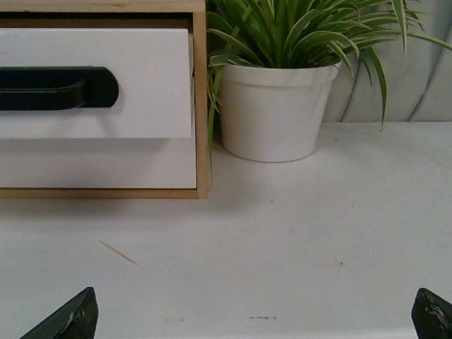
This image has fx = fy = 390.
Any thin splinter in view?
yes
